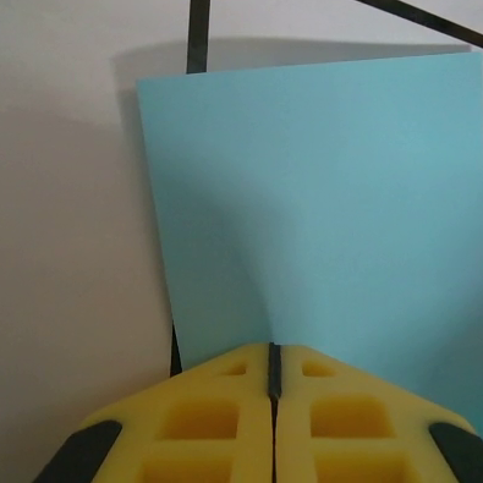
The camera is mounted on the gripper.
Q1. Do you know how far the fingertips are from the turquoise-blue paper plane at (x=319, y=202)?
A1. ~3.5 cm.

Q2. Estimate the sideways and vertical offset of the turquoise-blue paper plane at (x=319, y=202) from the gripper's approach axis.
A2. Right 1.0 cm; up 2.4 cm.

